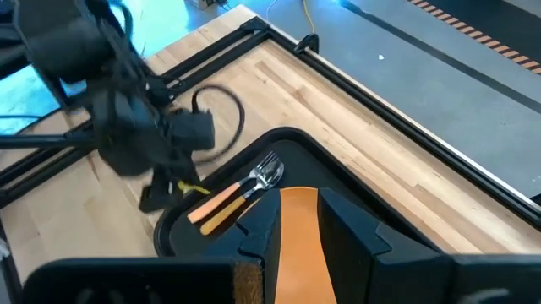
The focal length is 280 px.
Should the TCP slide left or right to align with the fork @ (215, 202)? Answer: Left
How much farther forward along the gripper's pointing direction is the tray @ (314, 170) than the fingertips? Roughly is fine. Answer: 40 cm
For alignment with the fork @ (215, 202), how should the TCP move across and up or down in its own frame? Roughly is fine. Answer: Left: 12 cm and down: 21 cm
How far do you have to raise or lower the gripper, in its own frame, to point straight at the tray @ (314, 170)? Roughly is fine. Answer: Down: 17 cm
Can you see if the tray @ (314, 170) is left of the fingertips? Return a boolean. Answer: False
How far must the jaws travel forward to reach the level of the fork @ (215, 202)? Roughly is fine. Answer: 35 cm
